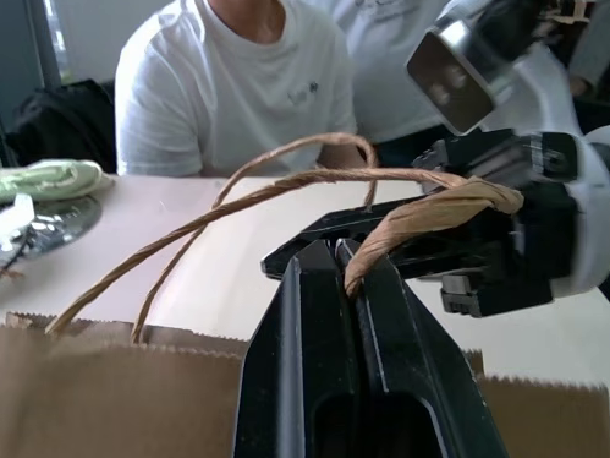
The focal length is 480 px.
The estimated depth of the surface at x=12, y=405 from the camera is 115mm.
Seen from the camera, the surface at x=394, y=359 lies at a depth of 63mm.
The surface at x=15, y=374 and the surface at x=55, y=350 sit about 11mm from each other.
